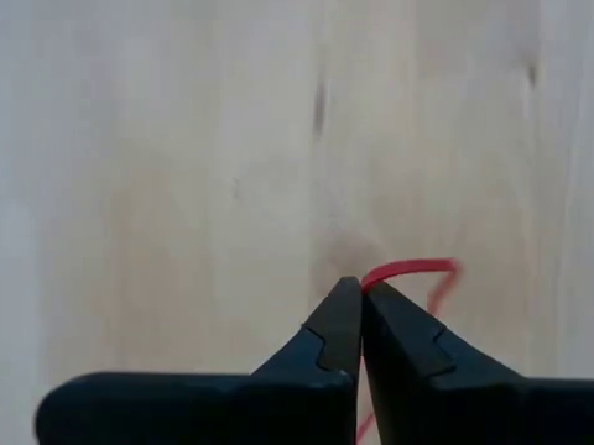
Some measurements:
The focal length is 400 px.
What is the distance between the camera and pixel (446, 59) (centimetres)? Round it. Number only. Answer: 17
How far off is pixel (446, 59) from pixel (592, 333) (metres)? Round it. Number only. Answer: 0.13
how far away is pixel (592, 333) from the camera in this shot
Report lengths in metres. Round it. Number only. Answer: 0.16
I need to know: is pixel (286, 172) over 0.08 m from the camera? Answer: Yes.
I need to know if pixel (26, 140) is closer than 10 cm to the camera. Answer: No.
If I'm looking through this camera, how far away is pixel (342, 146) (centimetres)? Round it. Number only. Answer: 18
